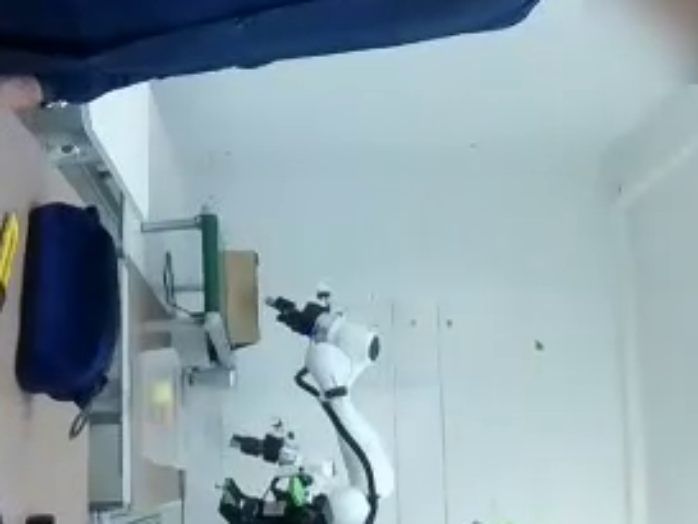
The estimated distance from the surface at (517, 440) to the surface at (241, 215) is 149 centimetres.
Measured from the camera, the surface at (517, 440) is 374 centimetres away.
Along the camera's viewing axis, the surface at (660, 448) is 347 centimetres out.
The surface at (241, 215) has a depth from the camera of 392 centimetres.
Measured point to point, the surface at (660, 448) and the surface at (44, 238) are 307 centimetres apart.
